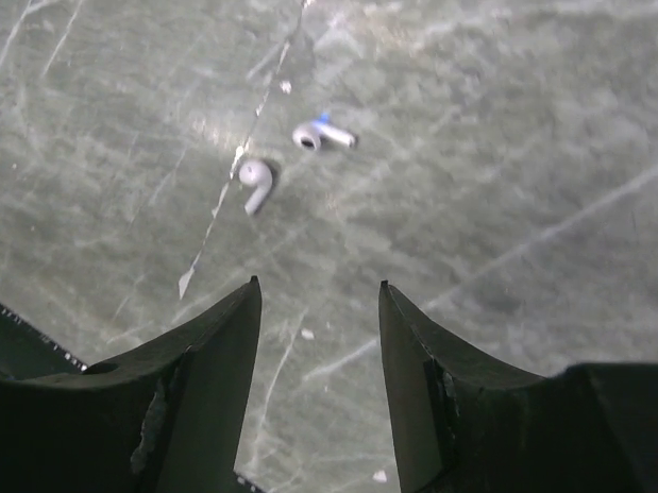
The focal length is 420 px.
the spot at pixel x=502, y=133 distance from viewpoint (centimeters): 19.5
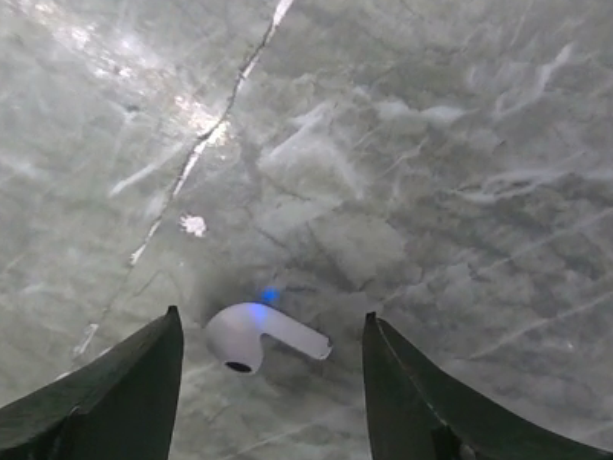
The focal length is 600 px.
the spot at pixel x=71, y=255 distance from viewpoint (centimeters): 16.0
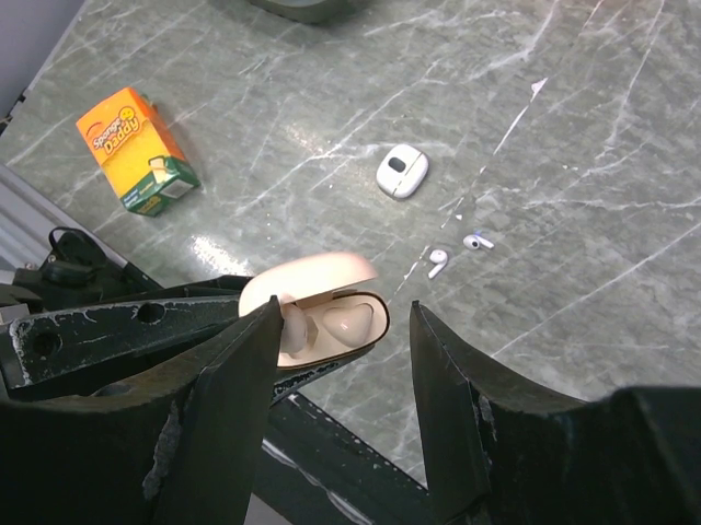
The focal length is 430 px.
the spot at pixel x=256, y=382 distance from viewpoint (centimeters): 11.5
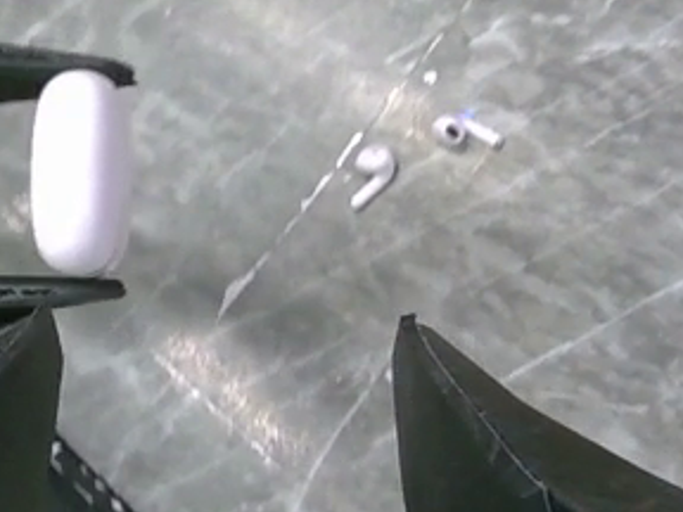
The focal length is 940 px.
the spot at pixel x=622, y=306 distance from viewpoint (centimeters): 42.2
